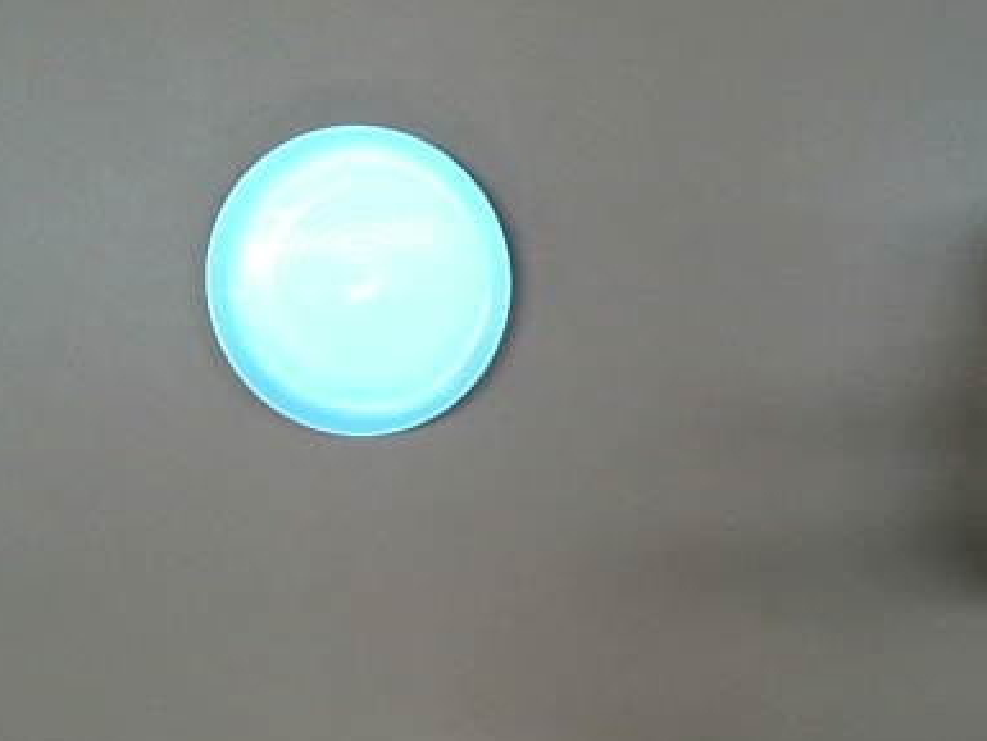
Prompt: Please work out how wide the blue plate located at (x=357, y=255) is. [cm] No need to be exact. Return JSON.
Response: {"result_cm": 18}

